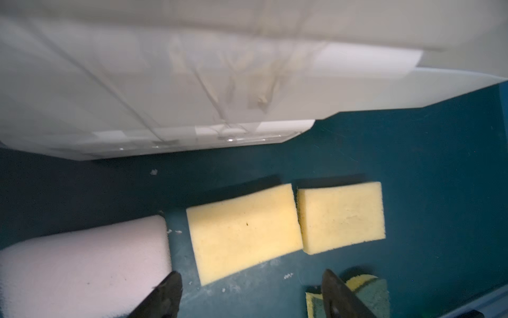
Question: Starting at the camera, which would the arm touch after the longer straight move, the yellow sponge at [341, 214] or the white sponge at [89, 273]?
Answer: the yellow sponge

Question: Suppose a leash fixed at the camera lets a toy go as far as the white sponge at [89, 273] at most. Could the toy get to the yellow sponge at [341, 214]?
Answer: no

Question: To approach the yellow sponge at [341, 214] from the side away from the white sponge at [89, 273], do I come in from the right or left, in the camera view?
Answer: right

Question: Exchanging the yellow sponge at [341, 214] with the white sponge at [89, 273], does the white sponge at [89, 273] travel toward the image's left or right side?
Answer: right

